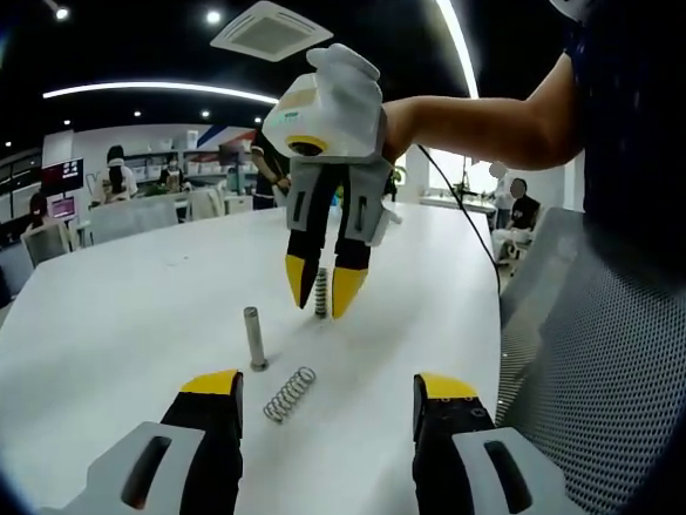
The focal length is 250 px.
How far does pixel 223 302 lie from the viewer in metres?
0.308

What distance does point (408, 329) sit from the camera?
0.265 m

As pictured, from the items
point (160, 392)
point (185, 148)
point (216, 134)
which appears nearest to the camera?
point (160, 392)

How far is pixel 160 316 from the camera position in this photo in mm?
252

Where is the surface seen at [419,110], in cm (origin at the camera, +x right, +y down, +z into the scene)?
(7.7, -14.7, 21.0)

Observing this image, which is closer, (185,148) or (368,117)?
(368,117)

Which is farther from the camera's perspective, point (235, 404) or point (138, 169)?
point (138, 169)

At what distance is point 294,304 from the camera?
0.314m

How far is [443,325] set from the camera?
0.888ft

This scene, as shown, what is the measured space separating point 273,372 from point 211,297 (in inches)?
7.30

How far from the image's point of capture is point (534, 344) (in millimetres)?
197

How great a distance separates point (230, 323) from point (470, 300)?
1.076ft

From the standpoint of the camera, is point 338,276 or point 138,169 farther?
point 138,169

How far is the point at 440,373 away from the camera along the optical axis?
0.636 ft

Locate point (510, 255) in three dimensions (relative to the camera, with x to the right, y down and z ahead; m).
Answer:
(2.324, -0.042, 2.873)

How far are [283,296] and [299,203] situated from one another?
0.173 m

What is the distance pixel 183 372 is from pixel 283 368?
0.094 m

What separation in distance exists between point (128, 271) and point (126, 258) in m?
0.139

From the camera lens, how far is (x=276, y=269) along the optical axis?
0.441 m

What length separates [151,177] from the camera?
3.277m

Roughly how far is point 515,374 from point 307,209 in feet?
0.878

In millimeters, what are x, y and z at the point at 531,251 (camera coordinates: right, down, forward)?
(288, -10, 298)

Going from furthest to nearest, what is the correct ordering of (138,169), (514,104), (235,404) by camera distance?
1. (138,169)
2. (514,104)
3. (235,404)
